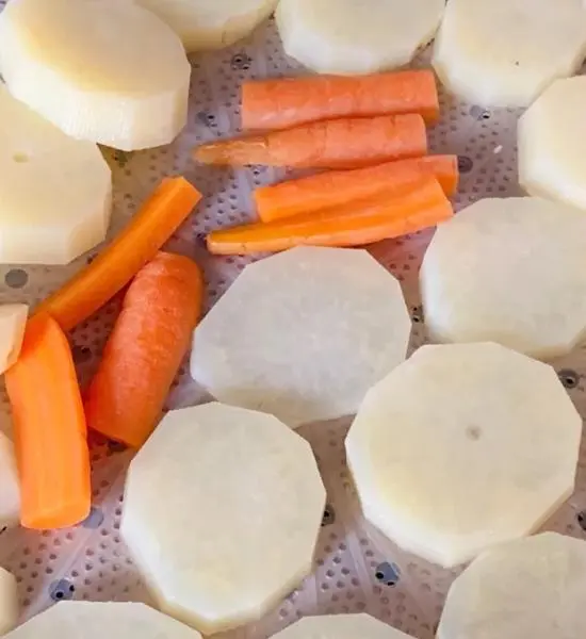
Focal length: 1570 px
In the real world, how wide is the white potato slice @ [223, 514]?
Close to 0.062m.
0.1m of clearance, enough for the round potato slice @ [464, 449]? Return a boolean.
true
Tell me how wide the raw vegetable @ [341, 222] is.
Approximately 0.013m.
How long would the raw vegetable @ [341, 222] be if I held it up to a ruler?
Around 0.076m long.
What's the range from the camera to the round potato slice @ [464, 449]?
Roughly 0.441m from the viewpoint.
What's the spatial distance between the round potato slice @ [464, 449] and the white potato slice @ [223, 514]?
Roughly 0.070m in a straight line.
